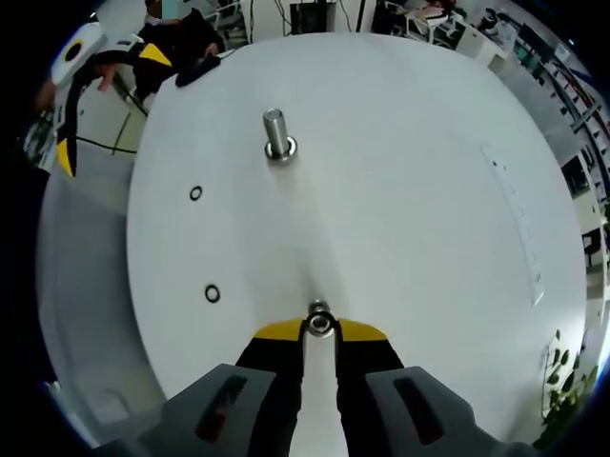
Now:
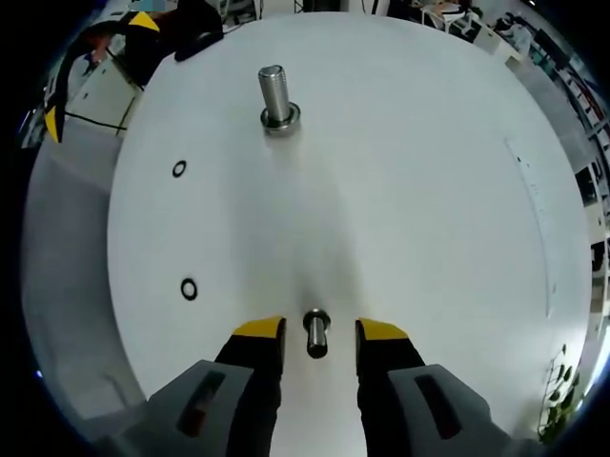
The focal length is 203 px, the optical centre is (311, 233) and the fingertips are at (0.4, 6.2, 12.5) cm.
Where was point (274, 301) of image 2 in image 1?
[284, 304]
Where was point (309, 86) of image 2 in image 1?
[302, 109]
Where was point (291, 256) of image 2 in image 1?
[293, 265]
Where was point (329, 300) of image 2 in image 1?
[329, 301]
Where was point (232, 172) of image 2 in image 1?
[242, 197]
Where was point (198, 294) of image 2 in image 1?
[220, 298]
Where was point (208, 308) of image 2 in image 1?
[229, 309]
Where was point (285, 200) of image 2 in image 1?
[288, 219]
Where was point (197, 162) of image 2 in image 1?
[209, 185]
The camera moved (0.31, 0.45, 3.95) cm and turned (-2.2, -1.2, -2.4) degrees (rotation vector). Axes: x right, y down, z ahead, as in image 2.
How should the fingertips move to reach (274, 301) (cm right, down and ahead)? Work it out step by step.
Match in image 1: (284, 304)
Lens distortion: small
With the camera's turn undone = (284, 304) rotated by (2.2, 1.2, 2.4) degrees = (286, 294)
Shift in x = 286 − 274 = 12 px
Pixels from centre = 286 − 311 = -25 px
Depth = (focal length × move right − pixels from centre × move ahead) ÷ shift = (203 × 0.31 − (-25) × 3.95) ÷ 12 = (62.93 − (-98.75)) ÷ 12 = 161.68 ÷ 12 = 13.5 cm
Right of the camera ≈ -2.6 cm
Down from the camera ≈ 4.7 cm
From the fingertips = (right, down, depth) − fingertips = (-2.6, 4.7, 13.5) − (0.4, 6.2, 12.5) = (-3.0, -1.5, 1.0) cm
Would closing now pinch that exact spot? maybe
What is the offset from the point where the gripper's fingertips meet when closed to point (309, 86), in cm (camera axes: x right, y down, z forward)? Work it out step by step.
Match in image 1: (302, 109)
Lens distortion: too large to triangulate
Depth ≈ 18.0 cm
Right of the camera ≈ -0.3 cm
Down from the camera ≈ -16.3 cm
From the fingertips = (right, down, depth) − fingertips = (-0.3, -16.3, 18.0) − (0.4, 6.2, 12.5) = (-0.7, -22.5, 5.5) cm
Would closing now pinch that exact spot? no
